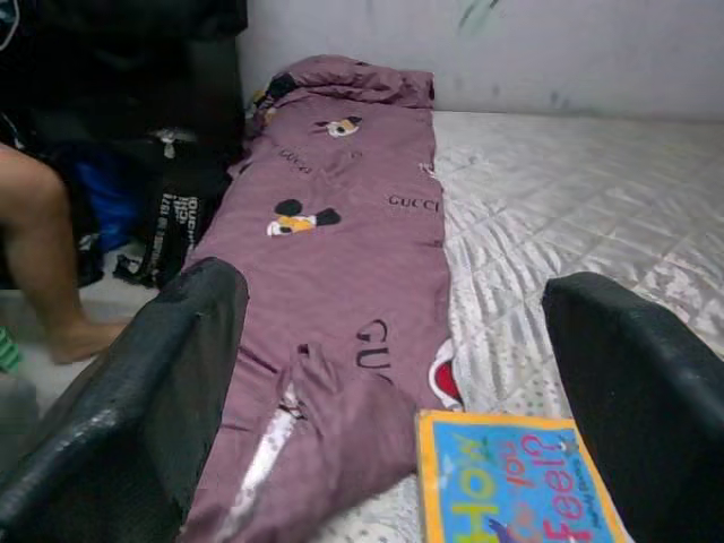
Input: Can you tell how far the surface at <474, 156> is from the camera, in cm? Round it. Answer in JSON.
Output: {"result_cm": 105}
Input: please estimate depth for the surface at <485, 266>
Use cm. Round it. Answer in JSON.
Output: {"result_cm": 72}
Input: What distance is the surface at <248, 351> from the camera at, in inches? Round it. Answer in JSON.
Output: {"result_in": 22}
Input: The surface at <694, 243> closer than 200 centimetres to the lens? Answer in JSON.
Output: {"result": true}
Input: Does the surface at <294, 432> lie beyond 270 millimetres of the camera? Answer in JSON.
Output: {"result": true}
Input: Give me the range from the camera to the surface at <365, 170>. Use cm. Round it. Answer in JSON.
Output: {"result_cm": 94}
